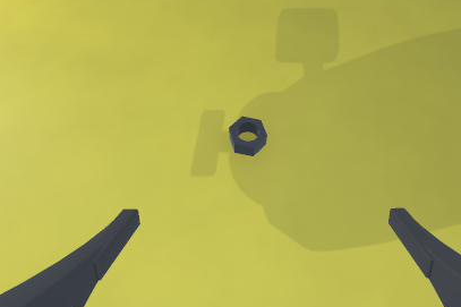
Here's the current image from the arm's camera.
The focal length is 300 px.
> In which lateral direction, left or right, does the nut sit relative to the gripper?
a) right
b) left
b
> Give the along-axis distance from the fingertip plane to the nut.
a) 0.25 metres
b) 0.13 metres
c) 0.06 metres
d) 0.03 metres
b
